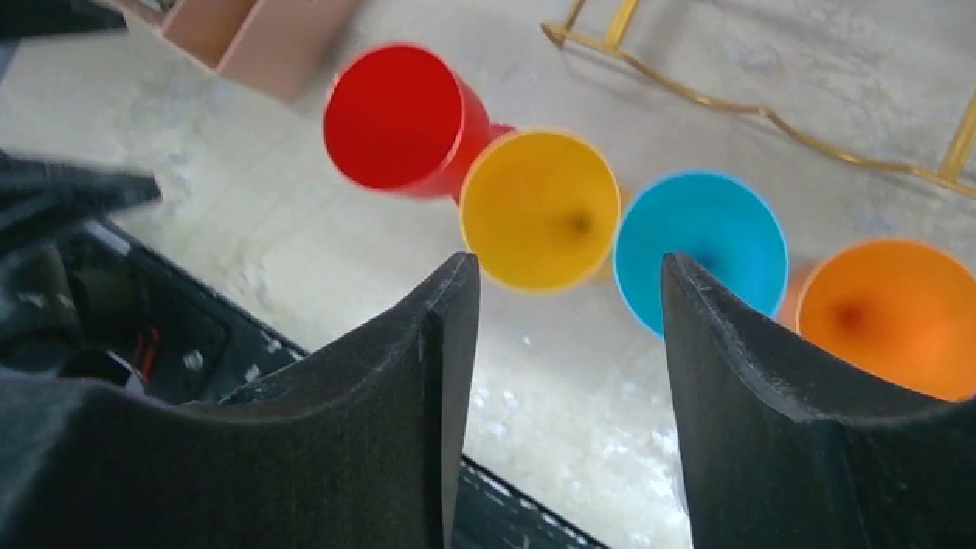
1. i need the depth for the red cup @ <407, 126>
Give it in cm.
42.5 centimetres
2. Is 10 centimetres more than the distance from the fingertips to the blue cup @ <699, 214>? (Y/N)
N
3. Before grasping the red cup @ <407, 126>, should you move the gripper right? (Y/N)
N
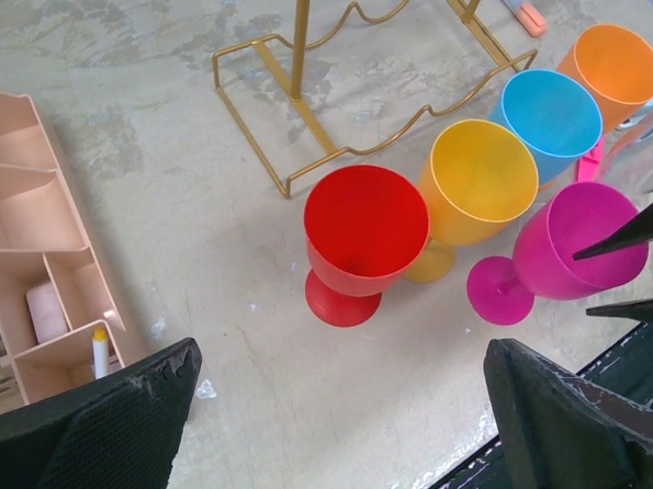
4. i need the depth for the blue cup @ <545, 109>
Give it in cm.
40.7 centimetres
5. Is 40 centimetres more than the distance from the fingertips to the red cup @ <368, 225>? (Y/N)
Y
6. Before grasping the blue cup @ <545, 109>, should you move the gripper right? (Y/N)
Y
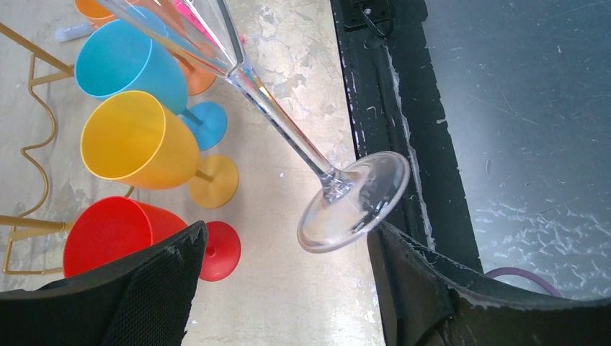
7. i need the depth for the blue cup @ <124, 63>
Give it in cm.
33.1 centimetres
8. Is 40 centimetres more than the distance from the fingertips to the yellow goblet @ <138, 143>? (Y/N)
Y
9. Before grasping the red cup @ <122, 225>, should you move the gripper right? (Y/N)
N
